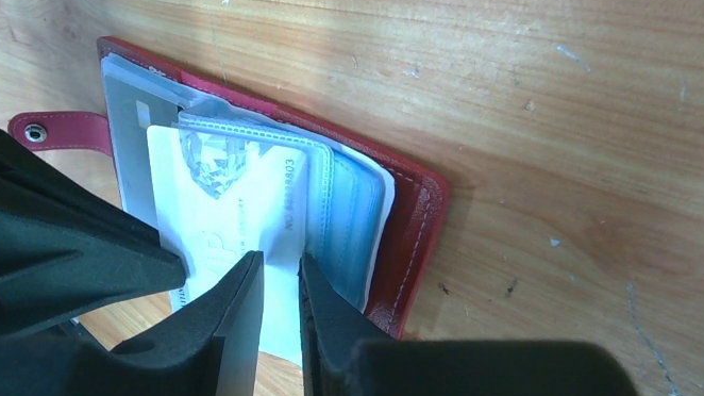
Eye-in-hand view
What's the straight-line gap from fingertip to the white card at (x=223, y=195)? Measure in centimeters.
About 2.8 centimeters.
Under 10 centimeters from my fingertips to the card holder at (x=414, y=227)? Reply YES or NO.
YES.
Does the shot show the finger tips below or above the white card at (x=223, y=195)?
Below.
